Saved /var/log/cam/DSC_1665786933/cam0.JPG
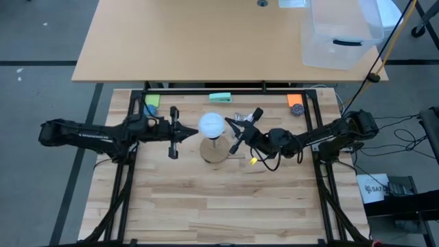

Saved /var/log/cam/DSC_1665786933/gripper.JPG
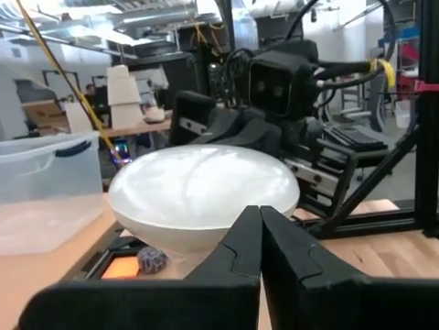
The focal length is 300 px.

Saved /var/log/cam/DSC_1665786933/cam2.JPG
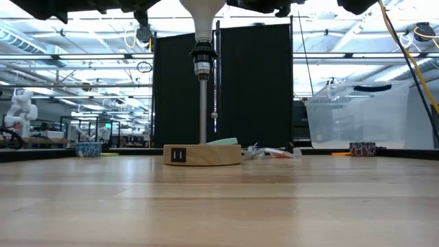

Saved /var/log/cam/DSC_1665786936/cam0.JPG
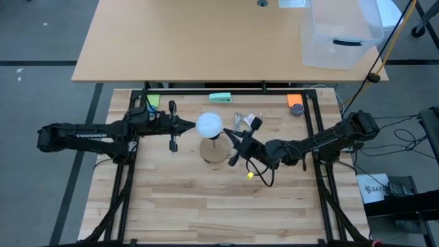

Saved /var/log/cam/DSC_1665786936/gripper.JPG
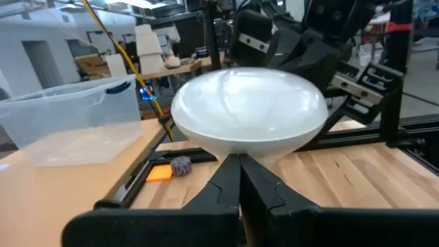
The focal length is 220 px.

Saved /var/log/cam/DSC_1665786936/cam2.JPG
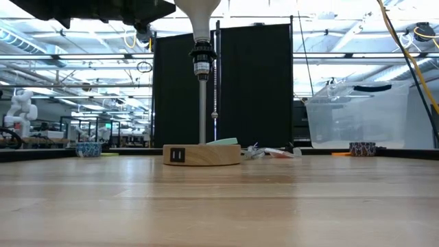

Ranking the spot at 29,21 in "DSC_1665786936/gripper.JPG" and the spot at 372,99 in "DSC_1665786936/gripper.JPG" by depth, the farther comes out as the spot at 29,21 in "DSC_1665786936/gripper.JPG".
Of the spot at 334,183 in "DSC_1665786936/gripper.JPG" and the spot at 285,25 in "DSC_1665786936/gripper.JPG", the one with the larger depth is the spot at 334,183 in "DSC_1665786936/gripper.JPG".
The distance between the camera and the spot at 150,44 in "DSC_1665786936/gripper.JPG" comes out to 2.24 metres.
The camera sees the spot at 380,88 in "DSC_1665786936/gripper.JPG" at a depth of 0.21 metres.
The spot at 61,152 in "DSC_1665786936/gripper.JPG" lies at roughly 0.80 metres from the camera.
